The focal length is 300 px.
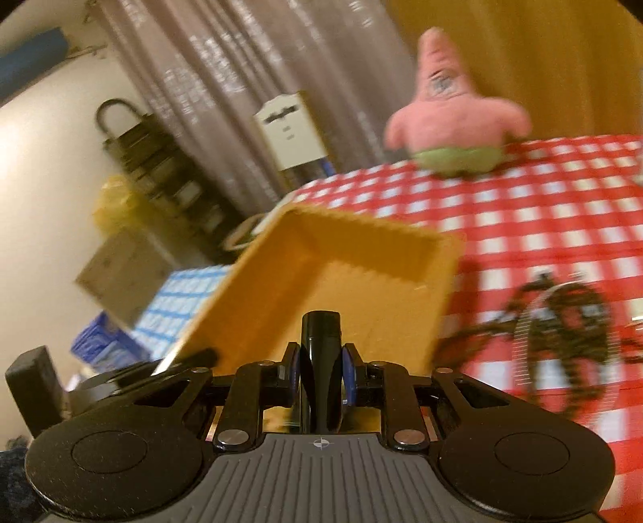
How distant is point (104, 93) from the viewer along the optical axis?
4.852 feet

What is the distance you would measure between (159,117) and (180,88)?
416mm

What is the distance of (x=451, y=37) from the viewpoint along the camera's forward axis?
1.126 ft

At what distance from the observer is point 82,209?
147.4cm

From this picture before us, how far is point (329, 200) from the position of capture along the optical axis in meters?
0.592

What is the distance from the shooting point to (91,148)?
4.874 feet

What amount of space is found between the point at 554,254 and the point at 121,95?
2.615 metres

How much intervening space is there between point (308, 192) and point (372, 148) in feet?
3.180

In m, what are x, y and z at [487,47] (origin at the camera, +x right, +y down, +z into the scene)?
(0.276, -0.384, 0.330)

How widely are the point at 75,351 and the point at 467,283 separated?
129.5cm

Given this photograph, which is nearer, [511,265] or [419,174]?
[511,265]

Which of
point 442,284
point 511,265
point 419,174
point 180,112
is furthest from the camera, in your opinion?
point 180,112

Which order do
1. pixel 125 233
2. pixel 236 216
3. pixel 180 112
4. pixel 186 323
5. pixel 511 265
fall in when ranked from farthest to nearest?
pixel 236 216 → pixel 180 112 → pixel 125 233 → pixel 186 323 → pixel 511 265

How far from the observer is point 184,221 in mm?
1996

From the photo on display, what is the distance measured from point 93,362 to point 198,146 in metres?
1.613

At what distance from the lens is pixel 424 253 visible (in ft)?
1.020

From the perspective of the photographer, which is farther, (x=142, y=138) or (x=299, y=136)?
(x=142, y=138)

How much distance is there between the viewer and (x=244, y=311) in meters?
0.326

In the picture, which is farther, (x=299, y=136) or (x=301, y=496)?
(x=299, y=136)

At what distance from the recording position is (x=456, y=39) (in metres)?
0.342

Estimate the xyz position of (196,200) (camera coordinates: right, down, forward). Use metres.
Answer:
(-0.959, -0.595, 2.115)

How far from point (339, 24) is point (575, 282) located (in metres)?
1.416

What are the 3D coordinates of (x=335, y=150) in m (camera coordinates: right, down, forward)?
(0.078, -0.697, 1.539)
